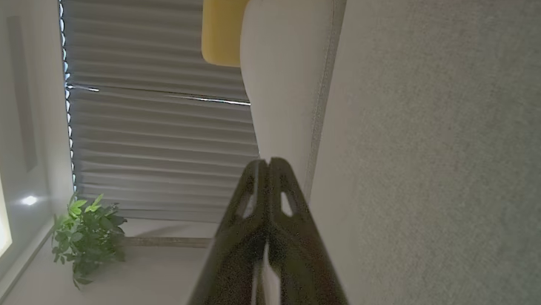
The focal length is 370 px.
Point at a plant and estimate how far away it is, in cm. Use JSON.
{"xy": [87, 233], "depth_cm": 337.8}
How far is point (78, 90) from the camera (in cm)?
374.5
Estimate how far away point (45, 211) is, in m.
4.091
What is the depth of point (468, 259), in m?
0.169
